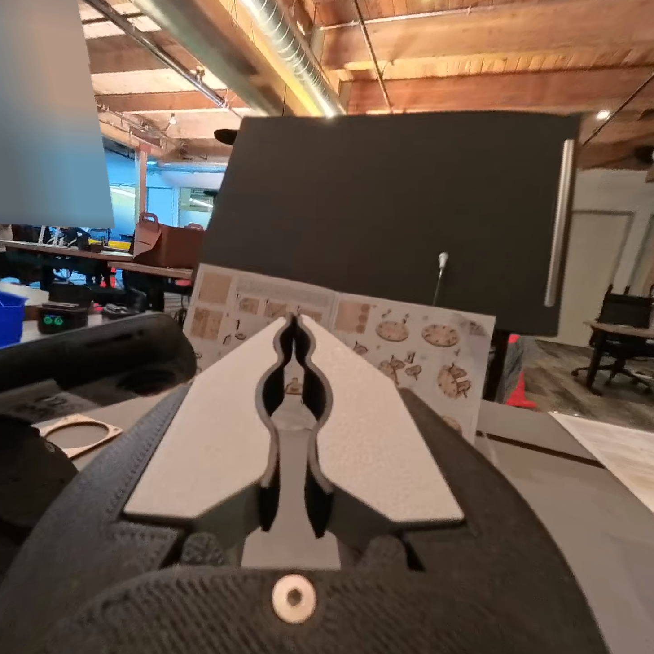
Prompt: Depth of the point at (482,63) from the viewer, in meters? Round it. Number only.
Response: 4.56

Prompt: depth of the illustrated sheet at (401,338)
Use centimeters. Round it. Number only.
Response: 43

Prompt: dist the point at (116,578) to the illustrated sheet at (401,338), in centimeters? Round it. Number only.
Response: 39

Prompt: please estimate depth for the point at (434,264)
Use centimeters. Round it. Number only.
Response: 46

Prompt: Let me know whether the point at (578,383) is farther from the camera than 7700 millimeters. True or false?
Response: False.

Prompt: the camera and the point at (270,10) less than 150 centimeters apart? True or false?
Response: False.

